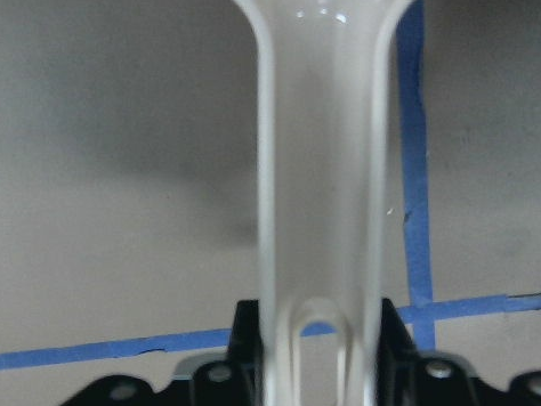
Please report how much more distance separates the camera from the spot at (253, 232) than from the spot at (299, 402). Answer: In this image, the spot at (253, 232) is behind the spot at (299, 402) by roughly 7.0 centimeters.
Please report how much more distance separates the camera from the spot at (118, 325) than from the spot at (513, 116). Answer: In this image, the spot at (118, 325) is behind the spot at (513, 116) by roughly 4.1 centimeters.
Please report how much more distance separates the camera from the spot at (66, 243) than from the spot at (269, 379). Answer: In this image, the spot at (66, 243) is behind the spot at (269, 379) by roughly 8.4 centimeters.
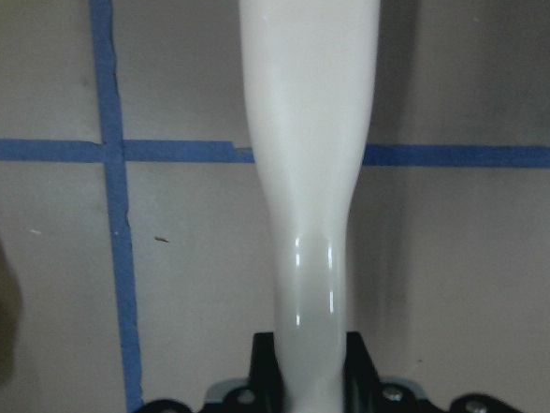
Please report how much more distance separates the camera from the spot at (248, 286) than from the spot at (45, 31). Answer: In this image, the spot at (248, 286) is behind the spot at (45, 31) by roughly 3.5 centimeters.
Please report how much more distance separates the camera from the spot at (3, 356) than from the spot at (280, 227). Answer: In this image, the spot at (3, 356) is behind the spot at (280, 227) by roughly 10.3 centimeters.
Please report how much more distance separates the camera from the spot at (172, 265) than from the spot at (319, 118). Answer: In this image, the spot at (172, 265) is behind the spot at (319, 118) by roughly 9.7 centimeters.
